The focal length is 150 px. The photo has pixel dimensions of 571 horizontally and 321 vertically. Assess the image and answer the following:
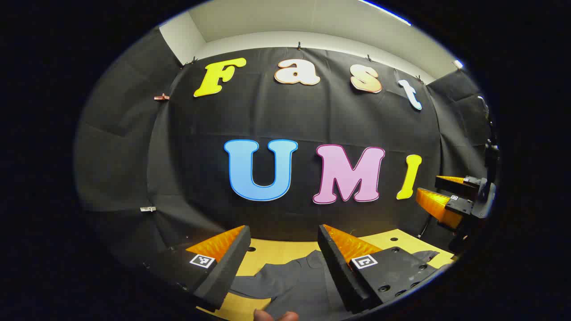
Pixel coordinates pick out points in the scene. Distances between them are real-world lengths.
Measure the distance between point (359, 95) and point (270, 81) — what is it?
466mm

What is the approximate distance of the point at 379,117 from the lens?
579mm

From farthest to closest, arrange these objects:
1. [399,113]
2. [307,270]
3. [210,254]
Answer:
1. [399,113]
2. [307,270]
3. [210,254]

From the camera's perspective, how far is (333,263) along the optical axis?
7.6 centimetres

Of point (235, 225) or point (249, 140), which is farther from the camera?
point (235, 225)

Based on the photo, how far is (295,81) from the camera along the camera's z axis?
609 millimetres

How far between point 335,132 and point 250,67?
60.9 centimetres

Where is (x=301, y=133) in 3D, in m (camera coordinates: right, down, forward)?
(0.074, -0.150, 0.613)

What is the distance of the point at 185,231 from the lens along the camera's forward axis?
587 millimetres

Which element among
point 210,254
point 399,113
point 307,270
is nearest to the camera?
point 210,254

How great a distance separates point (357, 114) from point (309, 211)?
1.903 ft

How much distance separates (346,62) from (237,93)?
669 mm

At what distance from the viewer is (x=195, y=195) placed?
651mm

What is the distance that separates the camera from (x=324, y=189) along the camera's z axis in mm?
620

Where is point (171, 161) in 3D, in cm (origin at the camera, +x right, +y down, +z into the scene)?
(-63.1, -1.5, 61.5)

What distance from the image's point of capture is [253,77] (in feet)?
1.989

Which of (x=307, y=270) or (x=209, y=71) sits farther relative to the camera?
(x=209, y=71)

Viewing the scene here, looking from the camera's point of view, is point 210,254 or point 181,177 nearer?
point 210,254

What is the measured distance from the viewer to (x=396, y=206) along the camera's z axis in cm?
60.8

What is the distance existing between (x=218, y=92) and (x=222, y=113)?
149 mm

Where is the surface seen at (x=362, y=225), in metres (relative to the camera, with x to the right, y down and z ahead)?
(0.428, 0.388, 0.645)

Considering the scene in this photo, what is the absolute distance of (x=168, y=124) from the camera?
59.5 centimetres

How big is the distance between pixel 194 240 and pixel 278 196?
61.0 centimetres
